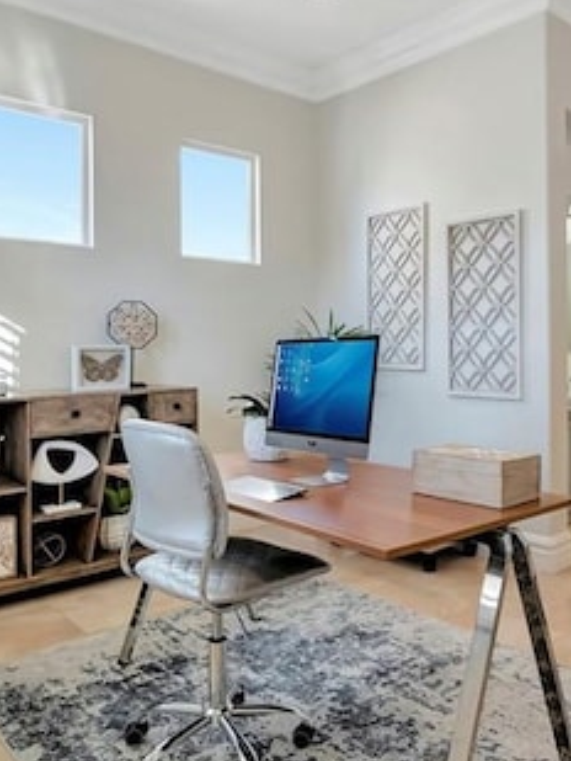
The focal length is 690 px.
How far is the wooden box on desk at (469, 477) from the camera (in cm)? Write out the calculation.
Edges: (411, 468), (542, 485)
Physical size ≈ 35.6 cm
Size in pixels = √((542 − 411)² + (485 − 468)²) = 132 px
Depth = focal length × physical size / size in pixels = 690 × 35.6 / 132 = 186.1 cm
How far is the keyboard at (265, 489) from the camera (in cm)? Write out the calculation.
Edges: (226, 481), (302, 496)
Physical size ≈ 23.8 cm
Size in pixels = √((302 − 226)² + (496 − 481)²) = 77 px
Depth = focal length × physical size / size in pixels = 690 × 23.8 / 77 = 213.3 cm
